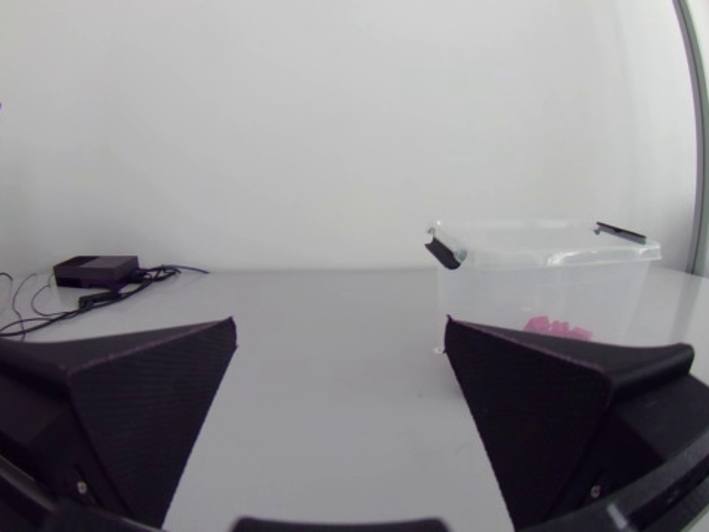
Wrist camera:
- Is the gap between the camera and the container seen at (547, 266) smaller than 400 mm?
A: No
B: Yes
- B: Yes
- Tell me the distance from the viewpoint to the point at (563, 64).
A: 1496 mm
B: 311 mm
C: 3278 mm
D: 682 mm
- D: 682 mm
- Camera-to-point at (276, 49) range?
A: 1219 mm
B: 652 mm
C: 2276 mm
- B: 652 mm
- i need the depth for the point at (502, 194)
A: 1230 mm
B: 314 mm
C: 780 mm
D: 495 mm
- C: 780 mm
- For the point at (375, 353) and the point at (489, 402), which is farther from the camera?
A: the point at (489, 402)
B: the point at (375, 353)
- B: the point at (375, 353)
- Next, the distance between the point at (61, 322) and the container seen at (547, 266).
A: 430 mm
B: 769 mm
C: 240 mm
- B: 769 mm
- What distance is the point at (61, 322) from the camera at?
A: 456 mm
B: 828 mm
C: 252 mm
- A: 456 mm
